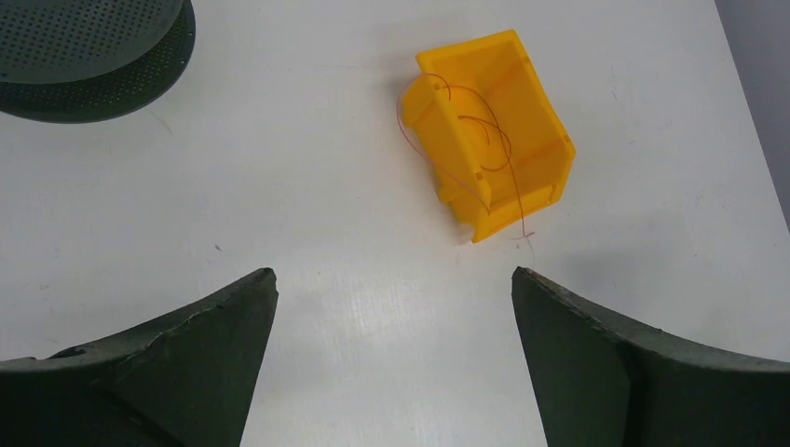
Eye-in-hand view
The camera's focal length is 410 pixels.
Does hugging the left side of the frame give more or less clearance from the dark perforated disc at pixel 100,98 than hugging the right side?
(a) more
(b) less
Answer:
b
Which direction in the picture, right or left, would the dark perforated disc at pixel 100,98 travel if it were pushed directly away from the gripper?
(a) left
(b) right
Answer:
a
